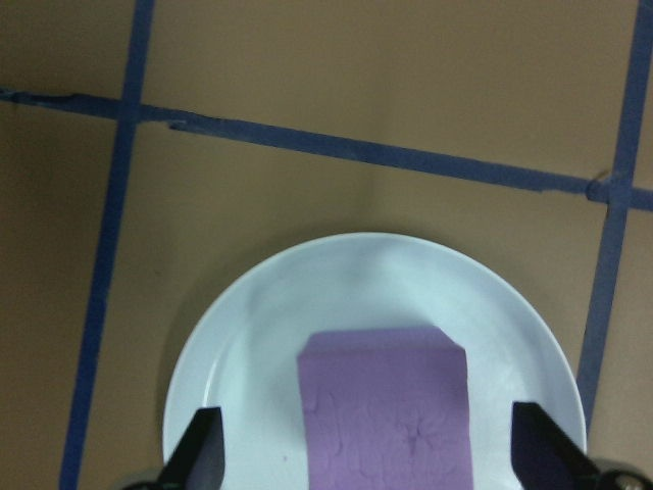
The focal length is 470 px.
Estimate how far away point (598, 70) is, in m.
0.219
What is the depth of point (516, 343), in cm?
21.5
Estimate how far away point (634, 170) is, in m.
0.217
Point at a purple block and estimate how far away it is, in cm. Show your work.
Position in the image: (386, 403)
Edges: (303, 414), (467, 407)
Size in pixels = √((467 - 303)² + (414 - 407)²) = 164 px
Real size ≈ 6.0 cm
Distance from the camera = focal length × real size / size in pixels = 470 × 6.0 / 164 = 17.2 cm
